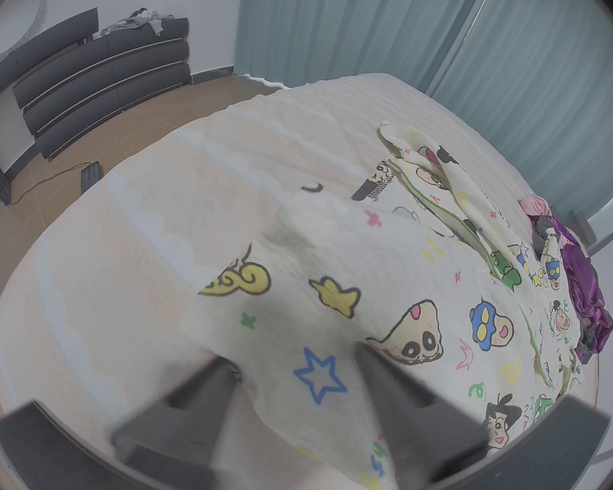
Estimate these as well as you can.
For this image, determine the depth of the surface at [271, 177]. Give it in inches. 5.4
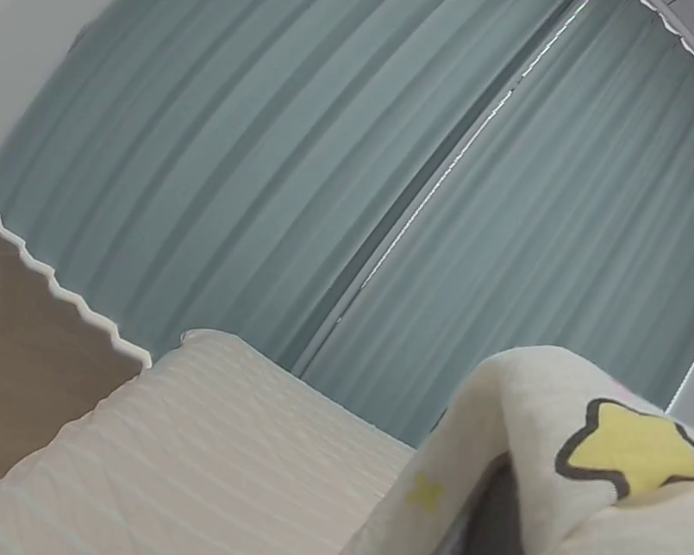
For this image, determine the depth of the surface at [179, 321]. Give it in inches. 75.2
